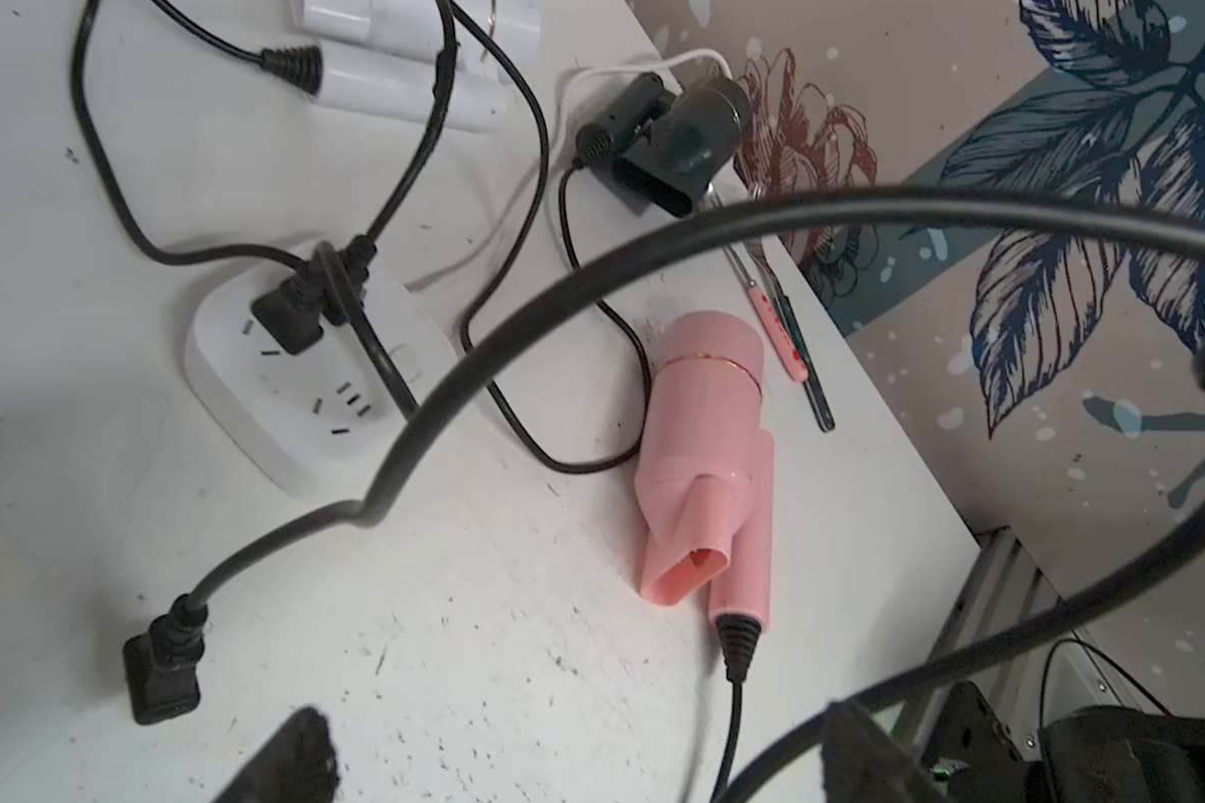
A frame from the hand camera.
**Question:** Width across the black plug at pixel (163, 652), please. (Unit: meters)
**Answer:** Approximately 0.024 meters

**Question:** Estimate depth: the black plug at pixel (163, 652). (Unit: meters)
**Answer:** Approximately 0.210 meters

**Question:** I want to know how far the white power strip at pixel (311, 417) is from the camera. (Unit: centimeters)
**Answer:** Approximately 27.9 centimeters

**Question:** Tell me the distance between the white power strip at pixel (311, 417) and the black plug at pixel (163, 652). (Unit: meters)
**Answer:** Approximately 0.094 meters

